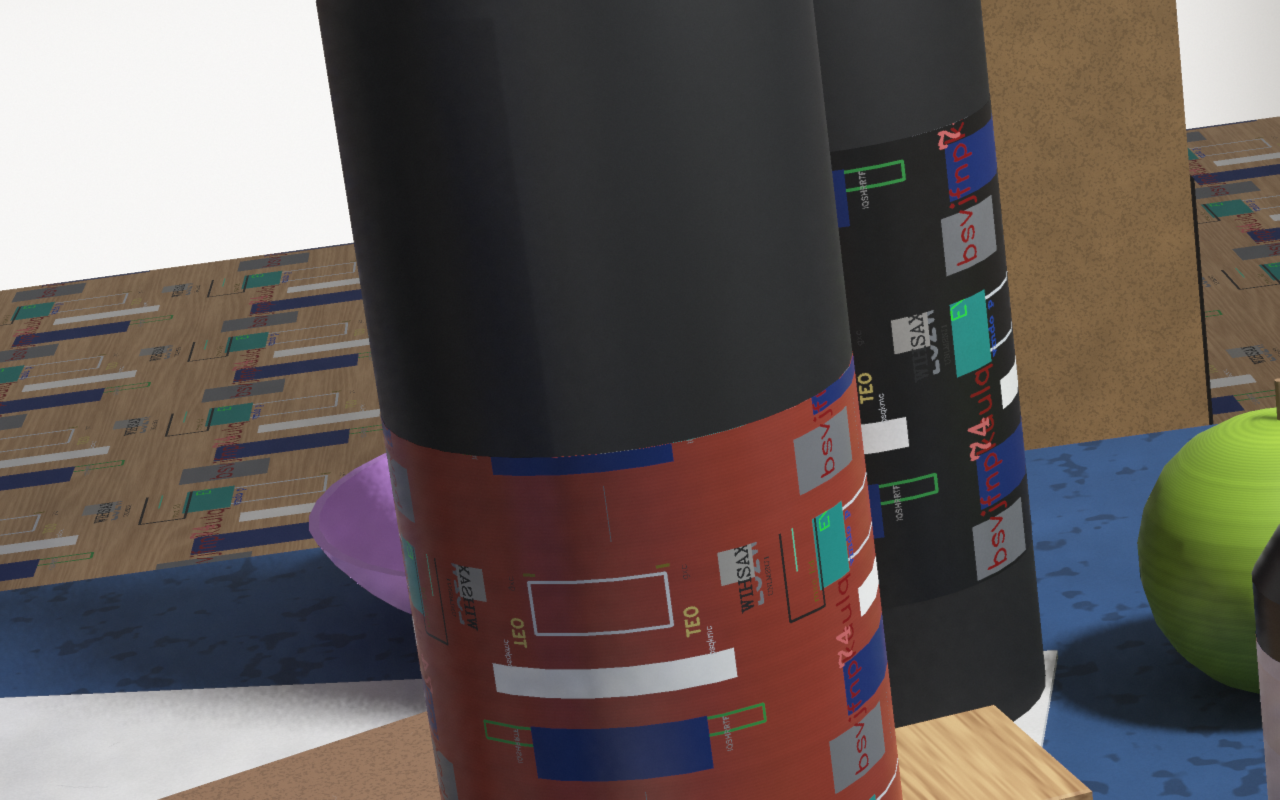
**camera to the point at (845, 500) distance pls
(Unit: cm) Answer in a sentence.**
The camera is 57.8 cm from the point at (845, 500).

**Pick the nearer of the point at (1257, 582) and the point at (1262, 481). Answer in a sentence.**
The point at (1257, 582) is the nearer one.

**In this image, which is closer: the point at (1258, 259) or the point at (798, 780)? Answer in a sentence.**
The point at (798, 780) is the nearer one.

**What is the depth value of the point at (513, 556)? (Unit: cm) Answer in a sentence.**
It's roughly 56.1 cm from the lens.

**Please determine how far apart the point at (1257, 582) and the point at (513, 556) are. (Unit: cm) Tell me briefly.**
About 16.4 cm.

